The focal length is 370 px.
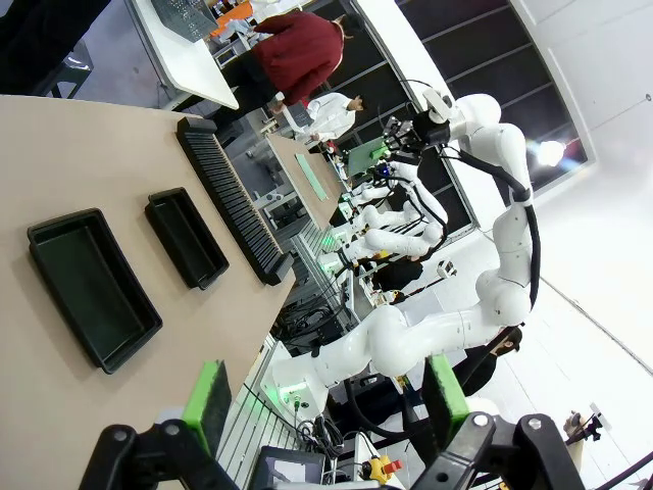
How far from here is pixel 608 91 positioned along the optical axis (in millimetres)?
3108

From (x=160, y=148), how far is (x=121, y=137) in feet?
0.437

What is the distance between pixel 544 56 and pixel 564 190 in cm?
193.0

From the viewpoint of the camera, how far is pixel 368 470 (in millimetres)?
1127

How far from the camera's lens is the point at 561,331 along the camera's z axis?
280.1 centimetres

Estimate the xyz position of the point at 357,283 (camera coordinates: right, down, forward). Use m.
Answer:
(0.214, 0.226, 2.517)

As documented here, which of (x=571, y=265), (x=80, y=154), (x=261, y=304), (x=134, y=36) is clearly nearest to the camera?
(x=80, y=154)

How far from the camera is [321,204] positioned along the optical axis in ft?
7.958

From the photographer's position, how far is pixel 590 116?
3727 mm

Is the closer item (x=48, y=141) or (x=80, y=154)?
(x=48, y=141)

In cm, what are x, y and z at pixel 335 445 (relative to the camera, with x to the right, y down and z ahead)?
(2.9, 65.5, 112.1)

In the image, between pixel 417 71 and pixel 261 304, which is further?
pixel 417 71

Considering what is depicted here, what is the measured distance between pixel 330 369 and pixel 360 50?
456.5 cm

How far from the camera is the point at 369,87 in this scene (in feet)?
14.885

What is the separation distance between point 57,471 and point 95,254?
29.1cm

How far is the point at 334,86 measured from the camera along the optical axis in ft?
15.014

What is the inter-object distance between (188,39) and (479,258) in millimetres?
4008

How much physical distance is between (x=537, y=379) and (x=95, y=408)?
3.164 meters

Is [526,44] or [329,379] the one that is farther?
[526,44]

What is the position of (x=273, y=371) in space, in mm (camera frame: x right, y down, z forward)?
(-148, 340, 997)

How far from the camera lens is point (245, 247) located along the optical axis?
35.57 inches

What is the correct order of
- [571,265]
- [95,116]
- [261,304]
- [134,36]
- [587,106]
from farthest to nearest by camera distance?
[587,106] → [571,265] → [134,36] → [261,304] → [95,116]

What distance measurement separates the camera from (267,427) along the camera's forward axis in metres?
0.853
